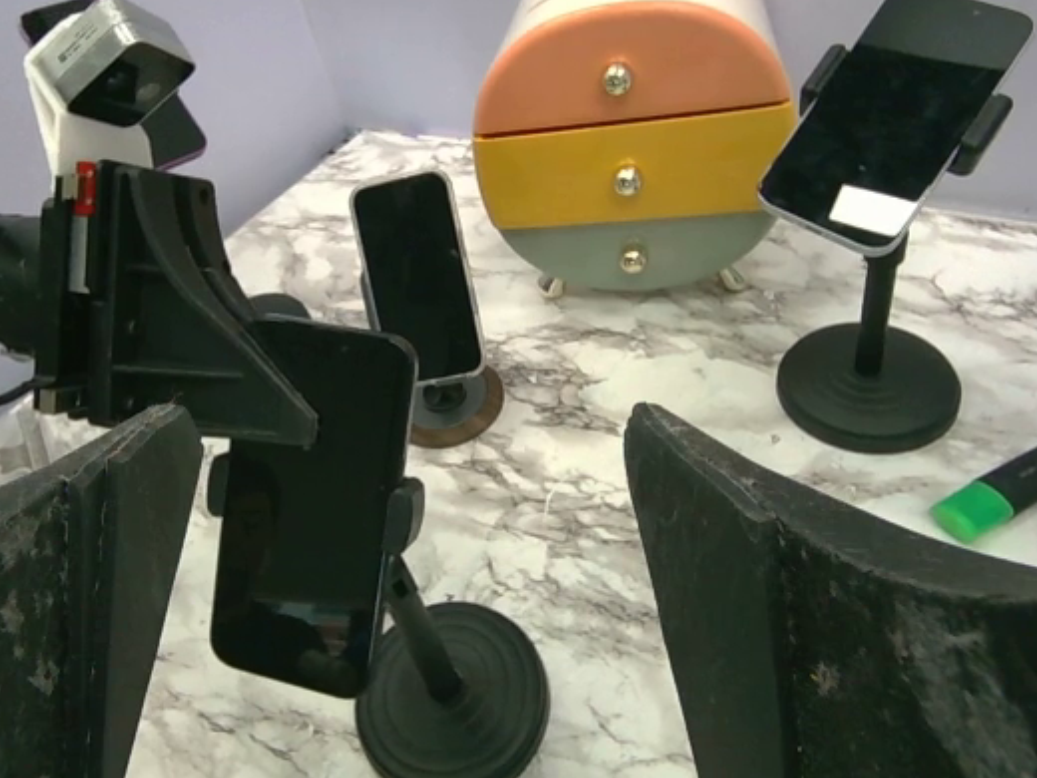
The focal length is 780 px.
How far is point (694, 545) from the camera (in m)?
0.11
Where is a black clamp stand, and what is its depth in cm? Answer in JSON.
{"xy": [866, 386], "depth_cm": 52.0}
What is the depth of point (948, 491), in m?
0.47
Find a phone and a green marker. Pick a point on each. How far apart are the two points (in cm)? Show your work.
Phone: pixel (876, 142), depth ~ 38.3 cm
Green marker: pixel (1018, 485), depth ~ 44.8 cm
Offset in the image plane ~ 22.0 cm
Depth offset = 44.8 - 38.3 = 6.5 cm
Straight-line distance = sqrt(offset in the image plane**2 + depth offset**2) = sqrt(22.0**2 + 6.5**2) = 22.9 cm
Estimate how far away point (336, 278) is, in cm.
80.8
